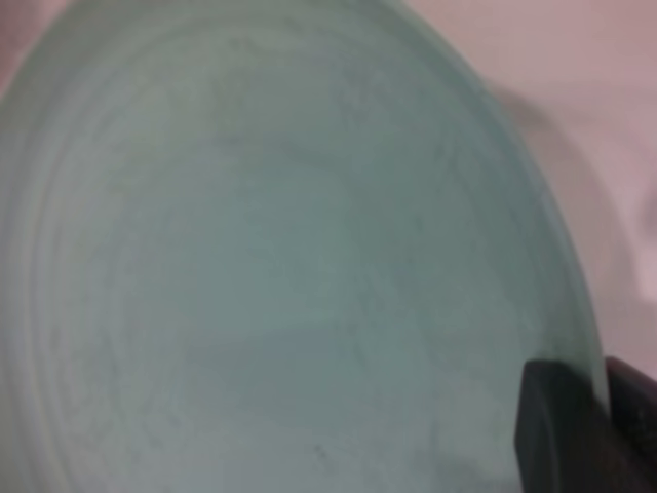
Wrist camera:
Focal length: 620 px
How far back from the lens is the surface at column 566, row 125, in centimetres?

20.7 cm or so.

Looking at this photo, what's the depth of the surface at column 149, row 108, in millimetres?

Depth: 174 mm.

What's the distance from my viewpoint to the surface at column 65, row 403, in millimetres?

About 195 mm from the camera.

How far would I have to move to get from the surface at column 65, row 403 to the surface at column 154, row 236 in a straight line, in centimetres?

I'd say 6.2 cm.

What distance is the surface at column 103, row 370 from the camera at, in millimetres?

Somewhere near 188 mm.

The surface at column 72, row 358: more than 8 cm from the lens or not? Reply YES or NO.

YES.

